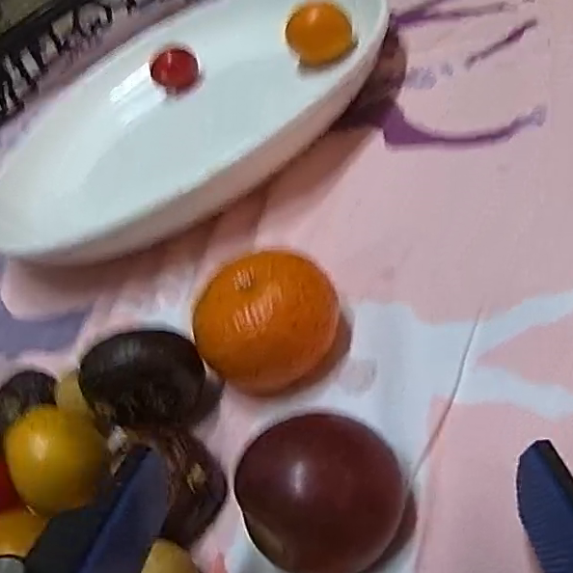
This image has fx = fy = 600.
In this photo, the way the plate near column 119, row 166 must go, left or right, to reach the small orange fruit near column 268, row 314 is right.
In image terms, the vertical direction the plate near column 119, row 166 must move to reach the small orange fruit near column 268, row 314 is down.
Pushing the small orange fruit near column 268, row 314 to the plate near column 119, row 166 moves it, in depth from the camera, farther
